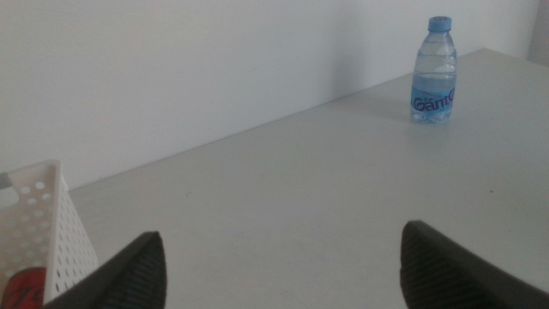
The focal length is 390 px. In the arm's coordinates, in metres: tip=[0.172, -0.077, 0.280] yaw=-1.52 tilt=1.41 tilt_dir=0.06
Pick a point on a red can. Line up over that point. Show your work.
Red can: at (23, 292)
Spot straight below the gripper: below the picture
Offset right in the picture ≈ -0.273 m
Offset up in the picture ≈ 0.173 m
Picture right, in the arm's axes = (cos(yaw), sin(yaw)) = (cos(-1.52), sin(-1.52)) = (0.051, -0.999)
Picture up, in the arm's axes = (-sin(yaw), cos(yaw)) = (0.999, 0.051)
Move = offset right · picture right + offset up · picture up = -0.273 · (0.051, -0.999) + 0.173 · (0.999, 0.051) = (0.159, 0.282) m
Target = tip + move = (0.172, -0.077) + (0.159, 0.282) = (0.331, 0.205) m
Distance to move = √(0.159² + 0.282²) = 0.324 m
Lined up to begin with (within 0.02 m)? 0.324 ≥ 0.02, so no
